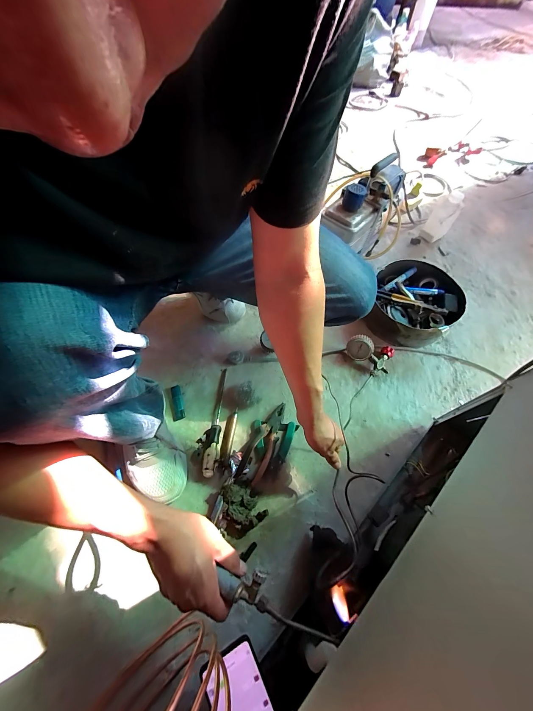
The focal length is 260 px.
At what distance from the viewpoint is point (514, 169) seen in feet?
3.91

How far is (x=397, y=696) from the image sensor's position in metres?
0.55

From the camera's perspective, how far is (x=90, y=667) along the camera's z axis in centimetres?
42.0

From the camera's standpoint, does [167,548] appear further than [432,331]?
No

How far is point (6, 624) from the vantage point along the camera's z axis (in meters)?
0.46

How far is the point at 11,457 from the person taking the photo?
0.27 metres

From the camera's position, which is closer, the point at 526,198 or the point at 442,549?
the point at 442,549

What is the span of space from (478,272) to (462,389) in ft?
1.56

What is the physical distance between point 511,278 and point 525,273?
0.165ft

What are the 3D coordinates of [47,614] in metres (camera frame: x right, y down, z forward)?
(-0.377, 0.445, 0.454)

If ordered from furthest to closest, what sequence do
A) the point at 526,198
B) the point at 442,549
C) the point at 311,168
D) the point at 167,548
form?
the point at 526,198 > the point at 442,549 > the point at 167,548 > the point at 311,168

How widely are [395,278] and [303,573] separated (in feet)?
2.48

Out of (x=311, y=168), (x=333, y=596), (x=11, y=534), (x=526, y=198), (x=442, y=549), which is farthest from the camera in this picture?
(x=526, y=198)

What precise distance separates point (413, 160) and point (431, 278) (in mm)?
864

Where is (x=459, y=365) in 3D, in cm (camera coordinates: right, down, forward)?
(52.4, 2.8, 71.7)

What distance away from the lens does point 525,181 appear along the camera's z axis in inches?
47.20

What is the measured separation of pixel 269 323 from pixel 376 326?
444 mm

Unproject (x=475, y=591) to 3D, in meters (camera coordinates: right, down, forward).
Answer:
(0.432, 0.490, 0.547)

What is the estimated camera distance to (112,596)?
47.0 cm

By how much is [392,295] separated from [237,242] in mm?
487

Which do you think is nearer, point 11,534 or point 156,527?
point 156,527

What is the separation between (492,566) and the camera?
1.719ft

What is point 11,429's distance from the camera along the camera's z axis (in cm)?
19.1
